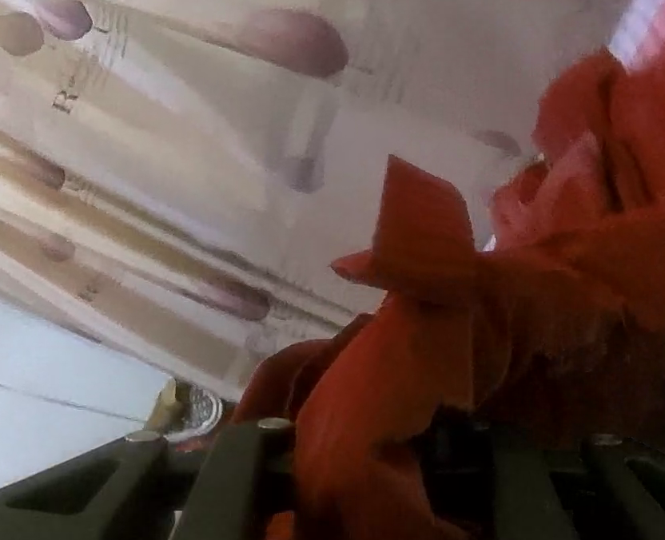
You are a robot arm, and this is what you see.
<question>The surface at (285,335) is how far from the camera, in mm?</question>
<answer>1159 mm.</answer>
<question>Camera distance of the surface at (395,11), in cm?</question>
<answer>63.3 cm.</answer>
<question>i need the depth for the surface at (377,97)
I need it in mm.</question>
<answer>723 mm.</answer>
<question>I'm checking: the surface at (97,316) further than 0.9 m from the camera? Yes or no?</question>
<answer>Yes.</answer>
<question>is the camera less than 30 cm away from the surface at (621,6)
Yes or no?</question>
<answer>No.</answer>
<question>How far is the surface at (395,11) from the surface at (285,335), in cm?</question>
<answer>69.2 cm.</answer>
